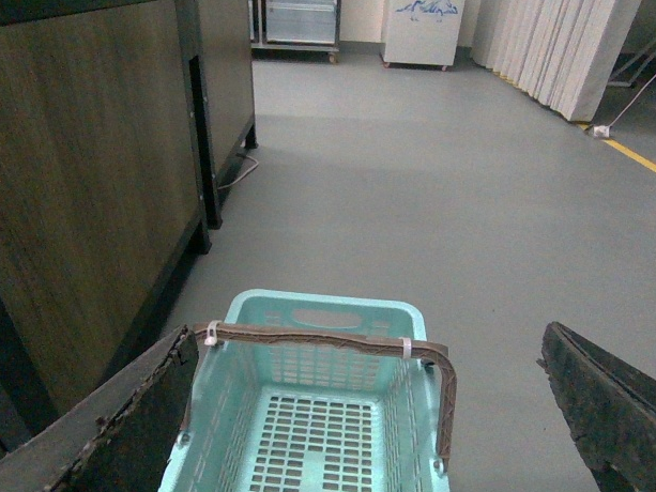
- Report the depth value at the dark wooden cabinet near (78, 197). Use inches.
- 21.5 in.
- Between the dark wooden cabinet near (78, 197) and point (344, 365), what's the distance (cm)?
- 46.4 cm.
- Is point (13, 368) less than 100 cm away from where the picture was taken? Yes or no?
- Yes.
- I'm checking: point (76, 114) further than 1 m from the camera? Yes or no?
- No.
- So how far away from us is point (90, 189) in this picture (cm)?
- 57.5 cm.
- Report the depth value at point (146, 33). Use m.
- 0.745 m.
